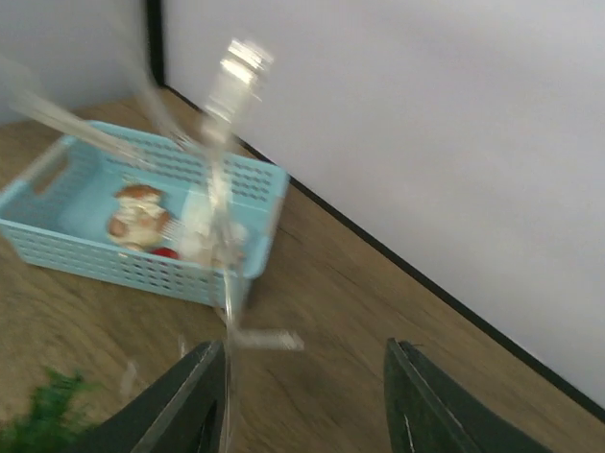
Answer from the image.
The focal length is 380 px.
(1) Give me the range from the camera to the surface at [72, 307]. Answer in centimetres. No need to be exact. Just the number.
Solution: 42
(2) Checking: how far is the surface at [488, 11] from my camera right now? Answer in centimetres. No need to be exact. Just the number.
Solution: 39
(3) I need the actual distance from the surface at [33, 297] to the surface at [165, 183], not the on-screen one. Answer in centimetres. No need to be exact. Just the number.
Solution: 23
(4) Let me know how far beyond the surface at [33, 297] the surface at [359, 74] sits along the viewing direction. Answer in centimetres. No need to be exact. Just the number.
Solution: 10
